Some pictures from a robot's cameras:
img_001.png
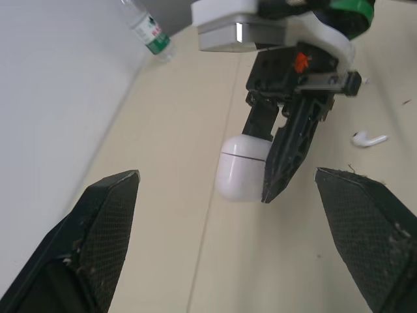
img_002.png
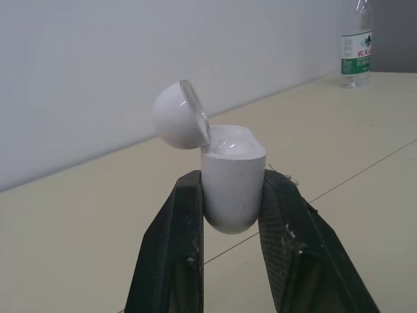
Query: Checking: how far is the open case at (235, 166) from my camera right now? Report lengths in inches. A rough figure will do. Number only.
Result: 3
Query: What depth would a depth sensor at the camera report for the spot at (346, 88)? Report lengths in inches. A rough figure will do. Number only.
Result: 26
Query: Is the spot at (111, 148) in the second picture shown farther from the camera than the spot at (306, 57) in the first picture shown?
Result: Yes.
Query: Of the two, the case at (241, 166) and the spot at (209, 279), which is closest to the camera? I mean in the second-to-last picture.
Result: case at (241, 166)
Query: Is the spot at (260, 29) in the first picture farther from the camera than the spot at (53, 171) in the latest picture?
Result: No.
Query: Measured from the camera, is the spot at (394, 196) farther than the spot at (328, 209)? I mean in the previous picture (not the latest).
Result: No.
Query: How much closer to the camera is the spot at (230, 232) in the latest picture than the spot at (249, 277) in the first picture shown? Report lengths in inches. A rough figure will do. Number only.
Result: 7
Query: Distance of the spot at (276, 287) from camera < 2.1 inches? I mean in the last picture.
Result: No.
